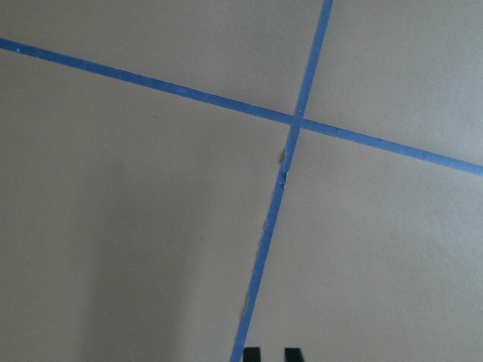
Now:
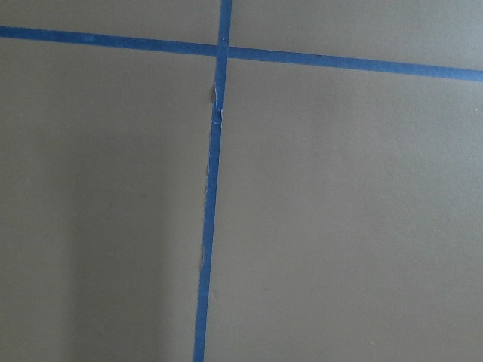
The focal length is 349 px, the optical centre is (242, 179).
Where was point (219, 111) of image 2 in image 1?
[285, 173]
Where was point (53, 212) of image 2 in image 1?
[116, 239]
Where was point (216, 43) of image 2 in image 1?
[292, 114]
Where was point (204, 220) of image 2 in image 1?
[253, 271]
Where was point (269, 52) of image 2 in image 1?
[338, 129]
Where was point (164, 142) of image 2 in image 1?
[230, 192]
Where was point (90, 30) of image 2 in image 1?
[185, 84]
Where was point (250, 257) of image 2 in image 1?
[291, 314]
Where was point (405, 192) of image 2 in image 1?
[443, 276]
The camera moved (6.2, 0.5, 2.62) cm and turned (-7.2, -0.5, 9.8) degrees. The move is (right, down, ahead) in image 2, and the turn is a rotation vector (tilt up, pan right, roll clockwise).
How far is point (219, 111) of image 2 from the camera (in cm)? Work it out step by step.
Same point in image 1: (285, 173)
Lens distortion: small
Without the rotation = (285, 173) rotated by (7.2, 0.5, -9.8) degrees = (283, 121)
Parallax in x = 283 − 219 = 64 px
Pixels from centre = 283 − 242 = 41 px
Depth = (focal length × move right − pixels from centre × move ahead) / parallax = (349 × 6.2 − 41 × 2.62) / 64 = (2163.8 − 107.42) / 64 = 2056.38 / 64 = 32.1 cm
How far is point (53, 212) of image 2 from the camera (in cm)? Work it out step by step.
Same point in image 1: (116, 239)
Lens distortion: small
Without the rotation = (116, 239) rotated by (7.2, 0.5, -9.8) degrees = (130, 214)
Parallax in x = 130 − 53 = 77 px
Pixels from centre = 130 − 242 = -112 px
Depth = (focal length × move right − pixels from centre × move ahead) / parallax = (349 × 6.2 − (-112) × 2.62) / 77 = (2163.8 − (-293.44)) / 77 = 2457.24 / 77 = 31.9 cm
